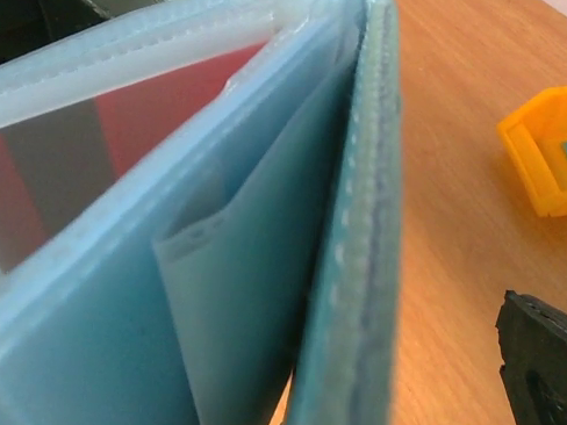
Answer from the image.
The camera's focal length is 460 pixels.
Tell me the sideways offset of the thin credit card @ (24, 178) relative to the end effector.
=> The left/right displacement of the thin credit card @ (24, 178) relative to the tool tip is 0.041 m to the left.
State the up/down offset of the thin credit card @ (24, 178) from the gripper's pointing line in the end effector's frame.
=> In the end effector frame, the vertical misalignment between the approach axis and the thin credit card @ (24, 178) is 0.038 m up.
